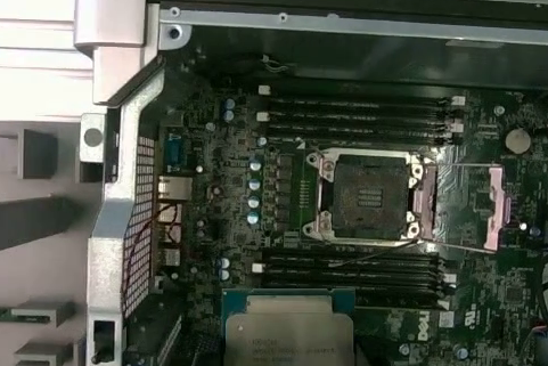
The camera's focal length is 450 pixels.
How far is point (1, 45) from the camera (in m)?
0.376
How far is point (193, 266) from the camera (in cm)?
35.7
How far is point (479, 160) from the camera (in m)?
0.360
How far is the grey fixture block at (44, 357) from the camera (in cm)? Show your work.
Actual span ≈ 3.9 cm
Edges: (14, 356), (66, 358)
Apparent span = √((66 - 14)² + (358 - 356)²) = 52 px
Depth = focal length · actual span / apparent span = 450 · 3.9 / 52 = 33.8 cm
